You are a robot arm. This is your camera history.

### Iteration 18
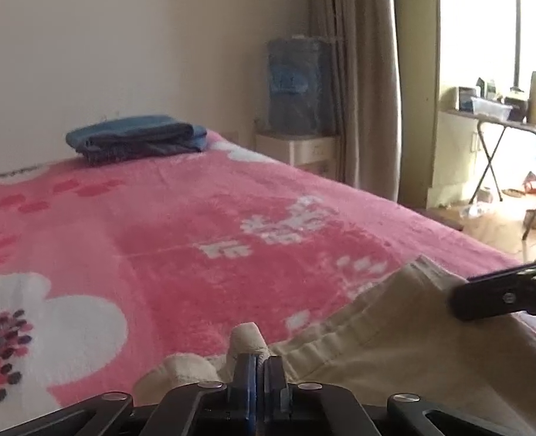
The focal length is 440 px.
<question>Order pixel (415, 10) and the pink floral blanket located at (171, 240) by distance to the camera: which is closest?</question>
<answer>pink floral blanket located at (171, 240)</answer>

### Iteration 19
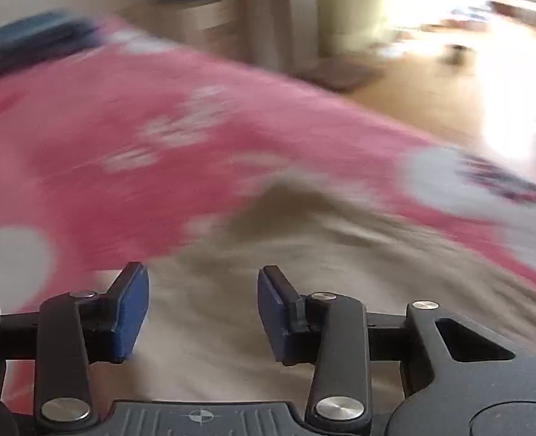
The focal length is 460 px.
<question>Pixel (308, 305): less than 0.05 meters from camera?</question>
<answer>Nope.</answer>
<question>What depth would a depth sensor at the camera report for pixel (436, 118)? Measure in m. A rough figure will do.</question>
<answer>1.21</answer>
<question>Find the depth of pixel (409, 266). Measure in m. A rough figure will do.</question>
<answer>0.23</answer>
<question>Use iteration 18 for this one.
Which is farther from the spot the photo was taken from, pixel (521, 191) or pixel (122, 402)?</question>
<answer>pixel (521, 191)</answer>

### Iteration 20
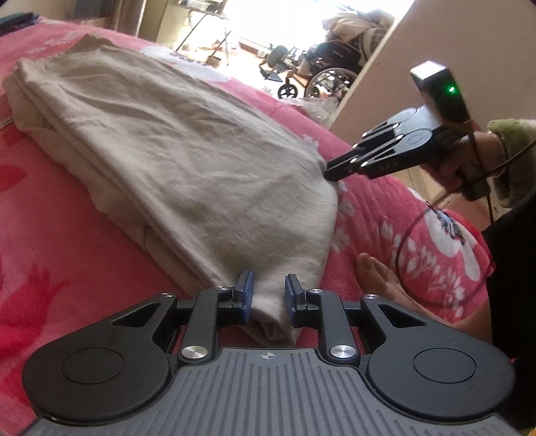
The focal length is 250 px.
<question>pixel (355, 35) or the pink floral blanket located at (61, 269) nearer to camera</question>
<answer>pink floral blanket located at (61, 269)</answer>
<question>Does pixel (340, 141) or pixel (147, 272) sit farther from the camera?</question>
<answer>pixel (340, 141)</answer>
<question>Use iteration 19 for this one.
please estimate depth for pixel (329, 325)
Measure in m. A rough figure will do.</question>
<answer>0.09</answer>

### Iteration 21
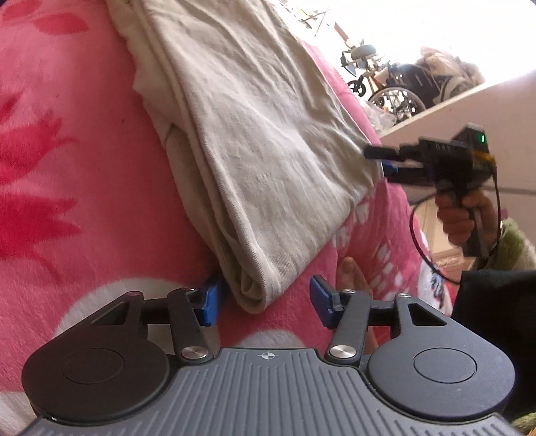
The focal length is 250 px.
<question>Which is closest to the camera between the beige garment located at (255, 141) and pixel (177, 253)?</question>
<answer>pixel (177, 253)</answer>
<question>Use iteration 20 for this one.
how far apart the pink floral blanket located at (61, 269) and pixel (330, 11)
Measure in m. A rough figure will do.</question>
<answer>3.14</answer>
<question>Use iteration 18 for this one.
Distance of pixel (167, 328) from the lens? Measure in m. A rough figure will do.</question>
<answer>0.28</answer>
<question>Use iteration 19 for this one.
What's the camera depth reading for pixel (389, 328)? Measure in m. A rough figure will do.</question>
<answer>0.10</answer>
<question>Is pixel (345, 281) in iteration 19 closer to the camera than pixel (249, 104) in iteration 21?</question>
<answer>Nope.</answer>
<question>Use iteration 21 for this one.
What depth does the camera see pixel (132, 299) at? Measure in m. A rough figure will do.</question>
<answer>0.08</answer>
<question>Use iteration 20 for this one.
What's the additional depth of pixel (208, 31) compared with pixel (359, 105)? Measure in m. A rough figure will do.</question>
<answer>0.80</answer>
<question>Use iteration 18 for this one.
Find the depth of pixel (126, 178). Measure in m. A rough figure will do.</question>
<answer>0.63</answer>
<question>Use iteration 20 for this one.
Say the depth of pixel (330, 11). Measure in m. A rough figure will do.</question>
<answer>2.02</answer>
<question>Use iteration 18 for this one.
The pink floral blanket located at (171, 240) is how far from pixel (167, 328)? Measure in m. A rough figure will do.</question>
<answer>0.14</answer>
